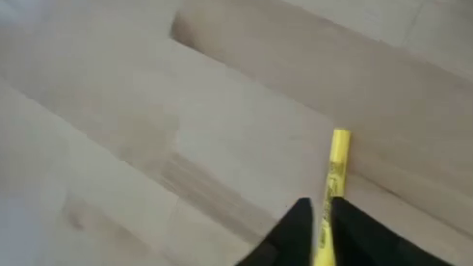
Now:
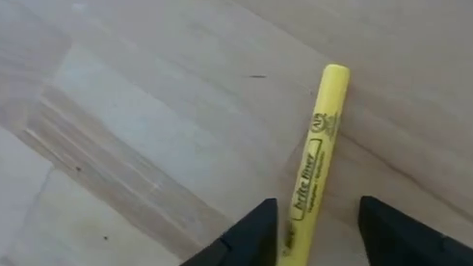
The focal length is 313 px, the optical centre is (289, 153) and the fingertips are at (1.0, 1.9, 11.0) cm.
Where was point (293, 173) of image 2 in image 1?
[322, 198]
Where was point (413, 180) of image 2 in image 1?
[402, 197]
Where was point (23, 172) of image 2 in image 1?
[164, 201]
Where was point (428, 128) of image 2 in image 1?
[409, 164]
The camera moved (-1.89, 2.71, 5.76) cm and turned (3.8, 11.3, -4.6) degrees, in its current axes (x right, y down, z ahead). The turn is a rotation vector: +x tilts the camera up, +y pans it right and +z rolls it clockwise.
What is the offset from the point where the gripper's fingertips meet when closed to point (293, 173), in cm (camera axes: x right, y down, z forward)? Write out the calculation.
In image 1: (322, 198)
Lens distortion: small
Without the rotation = (322, 198) rotated by (-3.8, -11.3, 4.6) degrees = (256, 220)
Disparity in y = 220 - 173 = 47 px
Pixels from centre = 220 - 153 = 67 px
Depth = (focal length × move down - pixels from centre × move ahead) / disparity = (313 × 2.71 - 67 × 5.76) / 47 = (848.23 - 385.92) / 47 = 462.31 / 47 = 9.8 cm
Right of the camera = (x - centre x) × depth / focal length = (293 - 289) × 9.8 / 313 = 0.1 cm
Down from the camera = (y - centre y) × depth / focal length = (173 - 153) × 9.8 / 313 = 0.6 cm
Offset = (right, down, depth) - fingertips = (0.1, 0.6, 9.8) - (1.0, 1.9, 11.0) = (-0.9, -1.3, -1.2) cm
If I closed now, would that point be between the fingertips? maybe
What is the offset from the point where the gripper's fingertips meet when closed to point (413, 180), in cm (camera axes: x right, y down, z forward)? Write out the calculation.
In image 1: (402, 197)
Lens distortion: small
Without the rotation = (402, 197) rotated by (-3.8, -11.3, 4.6) degrees = (333, 222)
Disparity in x = 333 - 413 = -80 px
Pixels from centre = 333 - 289 = 44 px
Depth = (focal length × move right - pixels from centre × move ahead) / disparity = (313 × (-1.89) - 44 × 5.76) / (-80) = (-591.57 - 253.44) / (-80) = -845.01 / (-80) = 10.6 cm
Right of the camera = (x - centre x) × depth / focal length = (413 - 289) × 10.6 / 313 = 4.2 cm
Down from the camera = (y - centre y) × depth / focal length = (180 - 153) × 10.6 / 313 = 0.9 cm
Offset = (right, down, depth) - fingertips = (4.2, 0.9, 10.6) - (1.0, 1.9, 11.0) = (3.2, -1.0, -0.4) cm
If I closed now, would that point be between the fingertips? maybe
